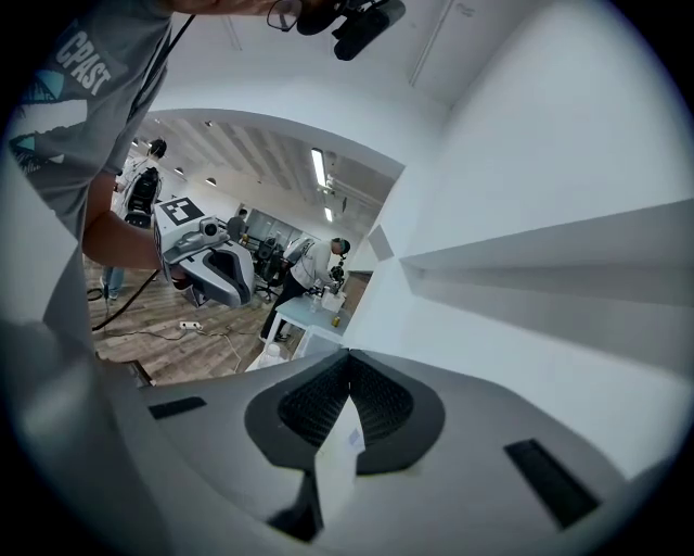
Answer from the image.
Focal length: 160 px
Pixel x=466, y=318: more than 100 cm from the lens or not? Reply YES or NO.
NO
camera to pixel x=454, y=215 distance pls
50 cm
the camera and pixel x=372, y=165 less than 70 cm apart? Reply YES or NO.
NO
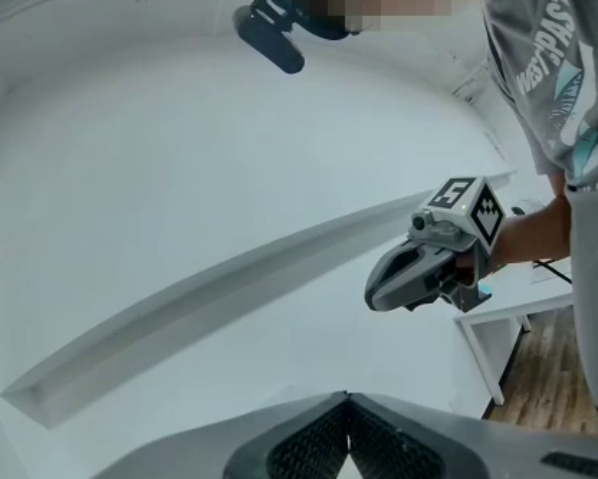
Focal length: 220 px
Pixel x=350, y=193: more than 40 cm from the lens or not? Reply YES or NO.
YES
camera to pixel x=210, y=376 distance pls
62 cm
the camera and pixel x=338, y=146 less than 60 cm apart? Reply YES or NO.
NO
